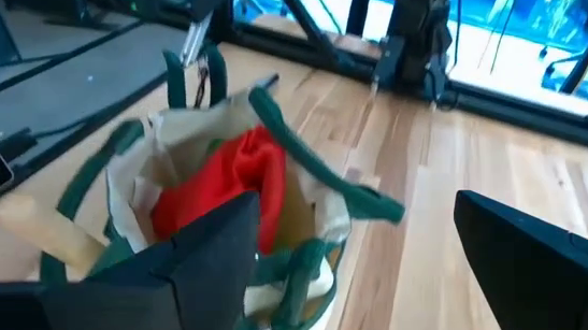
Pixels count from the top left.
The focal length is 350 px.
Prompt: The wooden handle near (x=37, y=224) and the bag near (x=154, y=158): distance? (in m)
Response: ~0.128 m

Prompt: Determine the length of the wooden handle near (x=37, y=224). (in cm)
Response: ~5.1 cm

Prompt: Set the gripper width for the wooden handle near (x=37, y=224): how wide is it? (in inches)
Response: ~0.7 in

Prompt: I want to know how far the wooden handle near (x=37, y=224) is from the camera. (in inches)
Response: ~6.1 in

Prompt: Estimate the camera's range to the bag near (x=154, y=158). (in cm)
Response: ~28.0 cm

